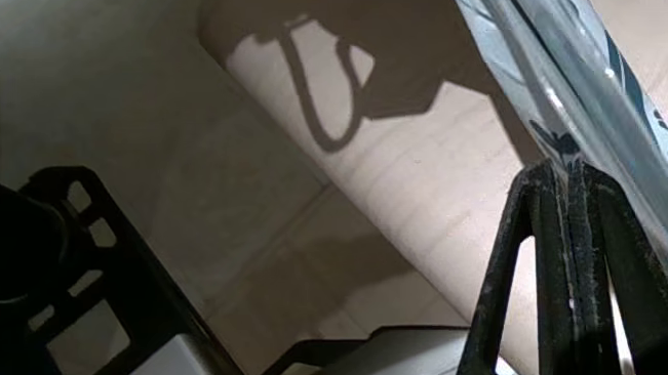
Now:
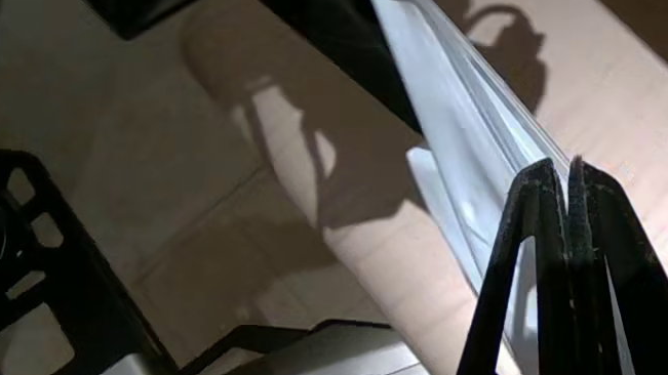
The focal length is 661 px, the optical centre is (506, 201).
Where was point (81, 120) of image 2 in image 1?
[149, 176]
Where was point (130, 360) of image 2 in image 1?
[179, 339]
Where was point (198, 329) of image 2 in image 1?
[262, 356]
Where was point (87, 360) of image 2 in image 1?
[142, 345]
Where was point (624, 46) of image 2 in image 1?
out of view
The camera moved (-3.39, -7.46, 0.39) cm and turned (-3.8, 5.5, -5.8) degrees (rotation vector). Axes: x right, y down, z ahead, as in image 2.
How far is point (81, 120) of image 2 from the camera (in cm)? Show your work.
In image 1: (149, 176)
Lens distortion: small
Without the rotation = (149, 176) rotated by (3.8, -5.5, 5.8) degrees = (67, 87)
Disparity in y = 87 − 120 = -33 px
Pixels from centre = 87 − 201 = -114 px
Depth = (focal length × move down − pixels from centre × move ahead) ÷ disparity = (661 × (-7.46) − (-114) × 0.39) ÷ (-33) = (-4931.06 − (-44.46)) ÷ (-33) = -4886.6 ÷ (-33) = 148.1 cm
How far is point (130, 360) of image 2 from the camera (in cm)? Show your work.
In image 1: (179, 339)
Lens distortion: small
Without the rotation = (179, 339) rotated by (3.8, -5.5, 5.8) degrees = (89, 262)
Disparity in y = 262 − 360 = -98 px
Pixels from centre = 262 − 201 = 61 px
Depth = (focal length × move down − pixels from centre × move ahead) ÷ disparity = (661 × (-7.46) − 61 × 0.39) ÷ (-98) = (-4931.06 − 23.79) ÷ (-98) = -4954.85 ÷ (-98) = 50.6 cm
